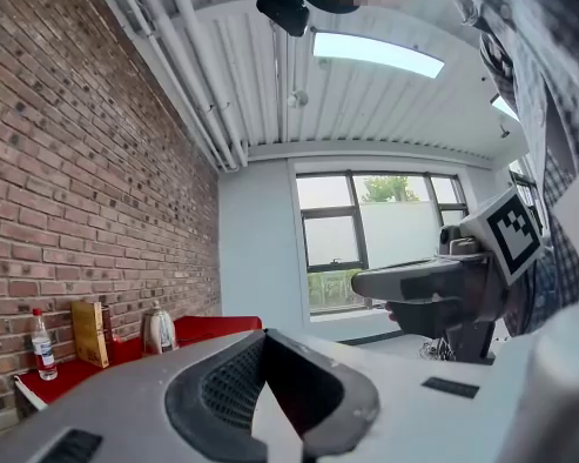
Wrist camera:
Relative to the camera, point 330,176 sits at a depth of 2.93m.
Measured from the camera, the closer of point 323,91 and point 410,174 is point 323,91.
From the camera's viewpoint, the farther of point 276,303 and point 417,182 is point 417,182.
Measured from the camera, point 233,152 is 2.17m away.
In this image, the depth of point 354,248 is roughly 2.65m.
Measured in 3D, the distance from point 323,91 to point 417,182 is 2.50m.
